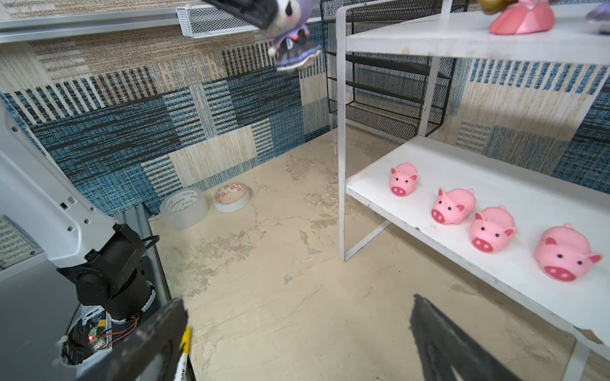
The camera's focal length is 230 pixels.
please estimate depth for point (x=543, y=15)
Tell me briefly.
Maybe 5.4 inches.
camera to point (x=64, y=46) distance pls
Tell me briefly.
Close to 16.9 inches.
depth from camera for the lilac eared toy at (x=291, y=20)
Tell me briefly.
Looks like 5.1 inches.
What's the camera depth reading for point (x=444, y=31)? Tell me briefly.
The camera is 7.4 inches from point (x=444, y=31).
